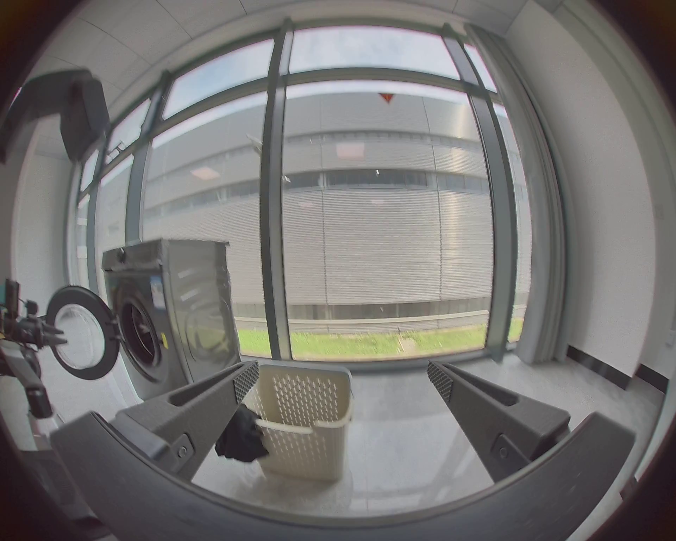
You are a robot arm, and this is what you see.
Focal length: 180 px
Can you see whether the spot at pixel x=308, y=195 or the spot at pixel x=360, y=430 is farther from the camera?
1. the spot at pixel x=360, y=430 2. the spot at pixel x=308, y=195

2

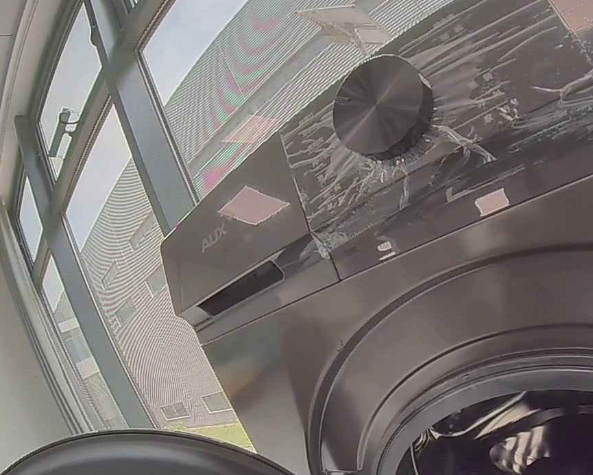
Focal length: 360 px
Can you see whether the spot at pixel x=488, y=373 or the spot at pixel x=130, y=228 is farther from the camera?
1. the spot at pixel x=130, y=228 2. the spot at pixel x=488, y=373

1

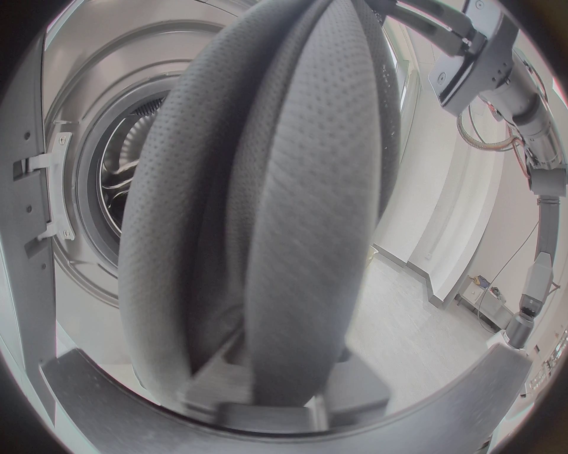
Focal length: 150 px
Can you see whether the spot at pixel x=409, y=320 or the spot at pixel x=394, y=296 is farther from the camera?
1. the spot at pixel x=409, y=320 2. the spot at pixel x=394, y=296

2

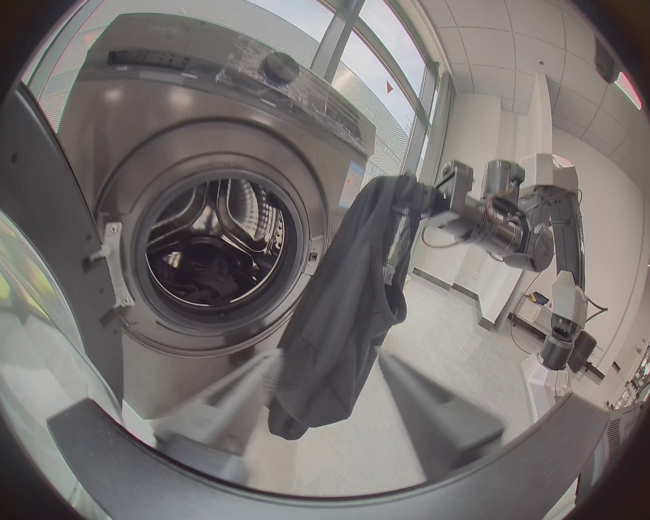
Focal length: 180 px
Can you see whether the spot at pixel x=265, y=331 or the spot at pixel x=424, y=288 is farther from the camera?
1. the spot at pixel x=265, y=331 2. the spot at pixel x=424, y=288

2

